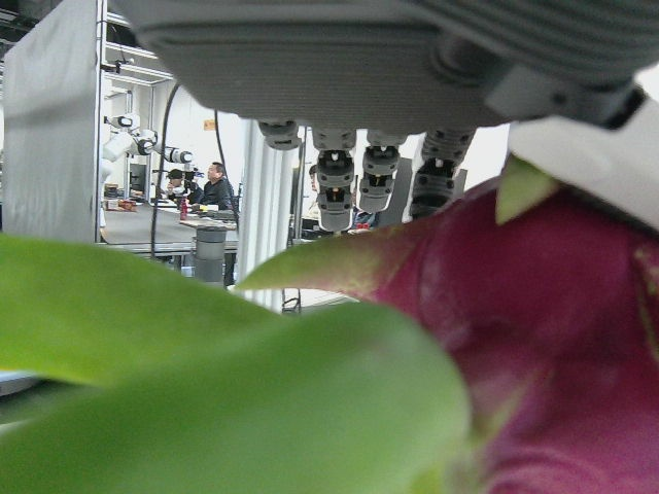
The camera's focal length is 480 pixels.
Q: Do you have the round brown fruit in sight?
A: no
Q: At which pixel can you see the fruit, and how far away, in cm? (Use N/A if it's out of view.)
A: (556, 360), 9.3 cm
